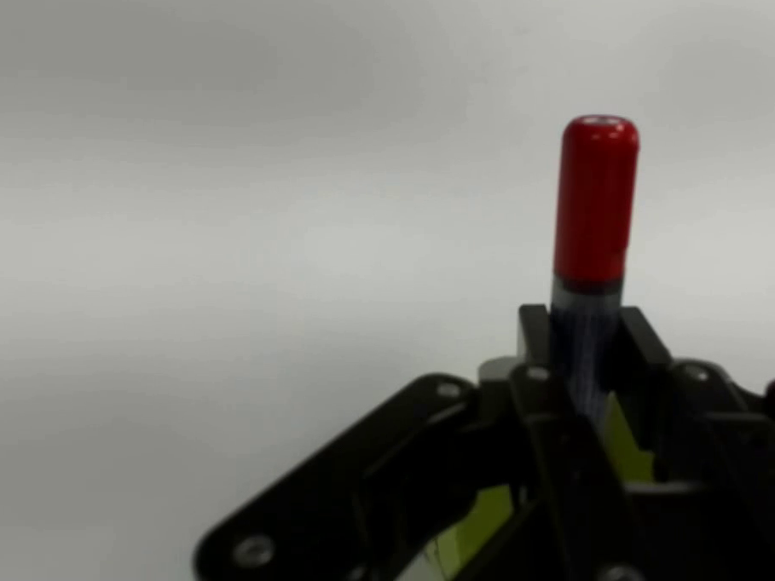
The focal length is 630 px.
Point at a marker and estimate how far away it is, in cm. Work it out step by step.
Pixel: (598, 162)
Endpoints: (554, 266), (623, 273)
Size in pixels = sqrt((623 - 554)**2 + (273 - 266)**2) = 69 px
Physical size ~ 1.6 cm
Distance = focal length * physical size / size in pixels = 630 * 1.6 / 69 = 14.6 cm
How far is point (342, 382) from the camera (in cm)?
26.5
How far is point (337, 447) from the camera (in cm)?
10.3
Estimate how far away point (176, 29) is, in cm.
26.5
